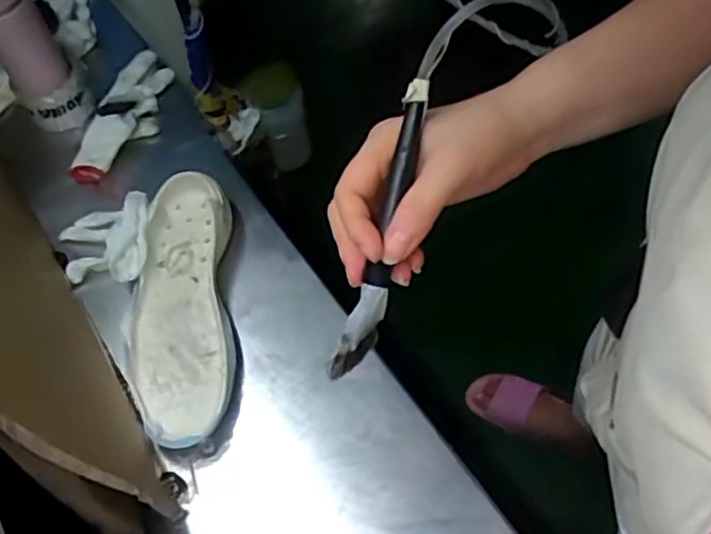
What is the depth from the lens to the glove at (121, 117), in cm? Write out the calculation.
Edges: (158, 57), (76, 181)
Real size across the line of sight ≈ 17.4 cm
Size in pixels = √((158 - 76)² + (181 - 57)²) = 149 px
Focal length ≈ 690 px
Depth = focal length · real size / size in pixels = 690 · 17.4 / 149 = 80.6 cm
